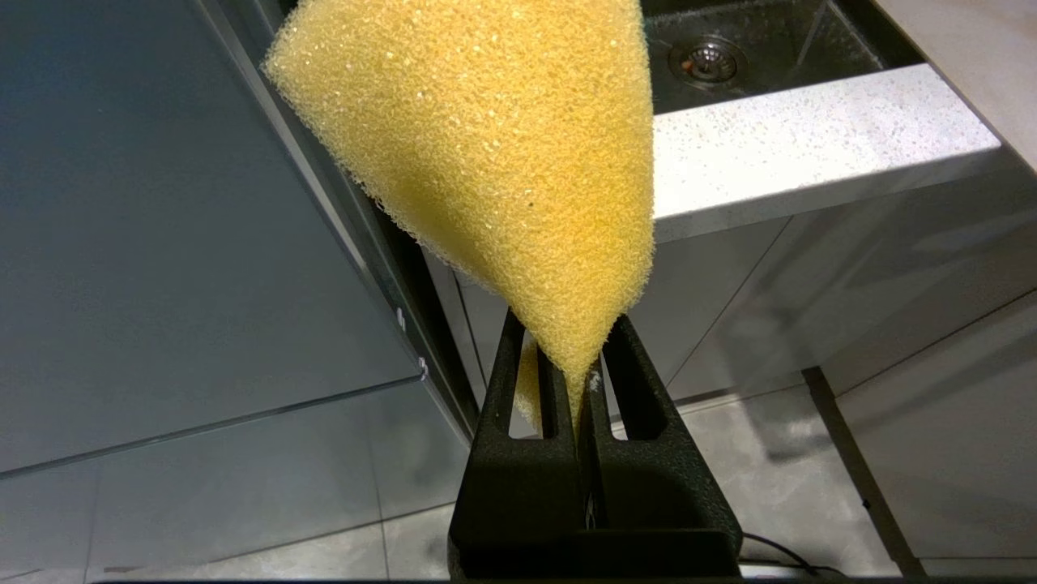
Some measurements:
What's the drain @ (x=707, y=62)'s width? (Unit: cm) 11.0cm
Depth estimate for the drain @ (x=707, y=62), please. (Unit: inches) 31.2in
